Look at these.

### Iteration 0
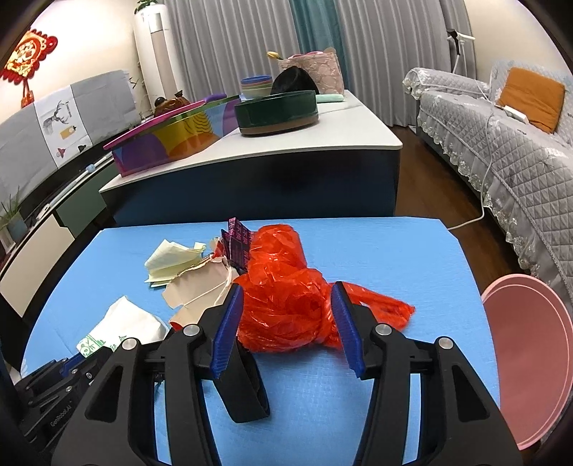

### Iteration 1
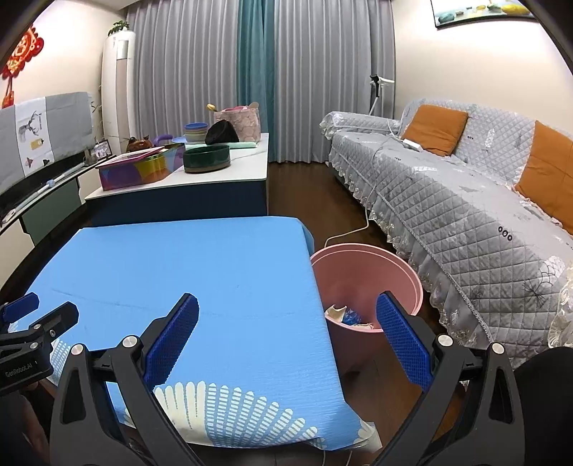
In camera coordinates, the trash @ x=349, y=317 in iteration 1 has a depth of 51.9 cm.
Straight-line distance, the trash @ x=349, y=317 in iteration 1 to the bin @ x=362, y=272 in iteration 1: 12.0 cm.
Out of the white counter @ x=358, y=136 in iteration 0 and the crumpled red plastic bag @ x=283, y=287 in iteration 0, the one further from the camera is the white counter.
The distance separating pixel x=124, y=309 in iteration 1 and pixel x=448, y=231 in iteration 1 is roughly 79.2 cm.
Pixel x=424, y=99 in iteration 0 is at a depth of 101.1 cm.
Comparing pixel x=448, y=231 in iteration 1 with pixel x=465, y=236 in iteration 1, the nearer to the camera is pixel x=465, y=236 in iteration 1.
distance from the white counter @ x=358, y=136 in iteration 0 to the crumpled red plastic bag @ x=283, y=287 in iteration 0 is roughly 22.0 cm
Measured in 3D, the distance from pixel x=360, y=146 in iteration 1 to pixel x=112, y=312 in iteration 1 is 129.3 cm.
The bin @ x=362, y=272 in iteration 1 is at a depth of 51.9 cm.
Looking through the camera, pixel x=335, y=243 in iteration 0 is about 25.5 cm away.
